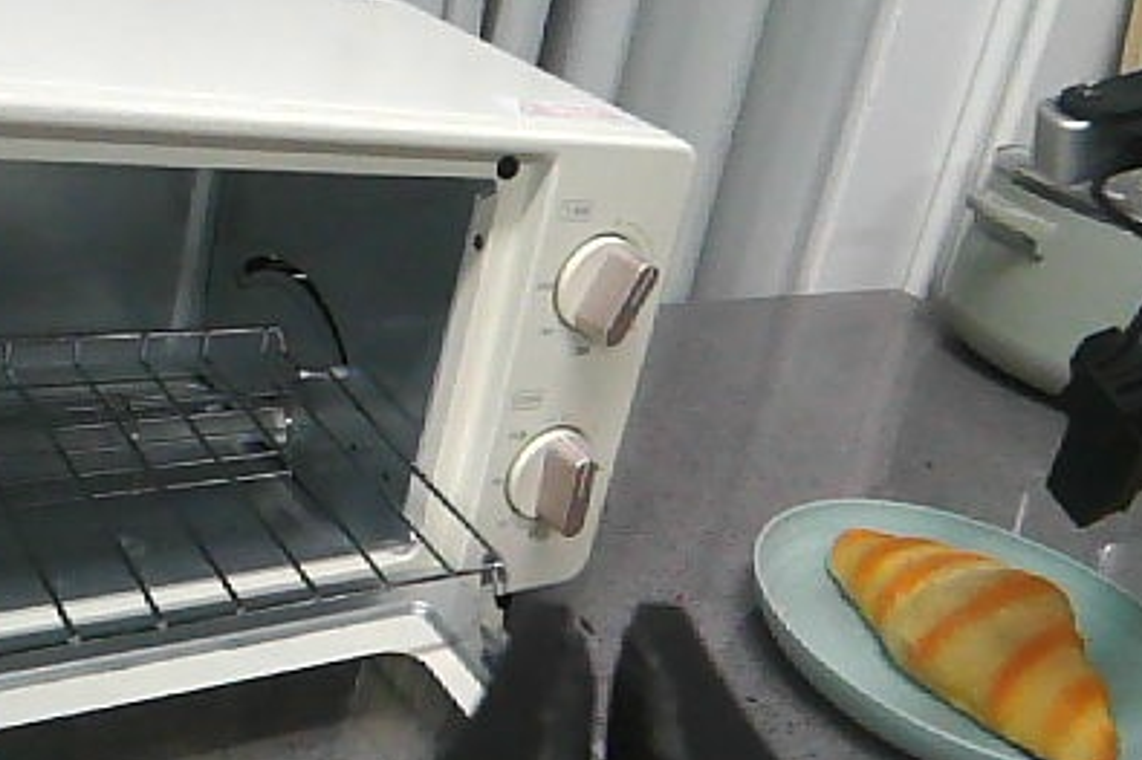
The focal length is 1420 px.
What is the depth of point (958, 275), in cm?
101.1
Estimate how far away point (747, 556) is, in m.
0.660
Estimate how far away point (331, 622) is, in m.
0.461
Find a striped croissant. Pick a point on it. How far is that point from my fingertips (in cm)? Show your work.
Where the fingertips would meet: pixel (604, 708), depth ≈ 11.6 cm
Striped croissant: pixel (984, 628), depth ≈ 56.7 cm
Ahead = object depth - fingertip depth = 56.7 - 11.6 = 45.1 cm
Right of the fingertips ≈ 14.9 cm
Down from the fingertips ≈ 9.6 cm
Straight-line distance = √(ahead² + right² + down²) = √(45.1² + 14.9² + 9.6²) = 48.5 cm
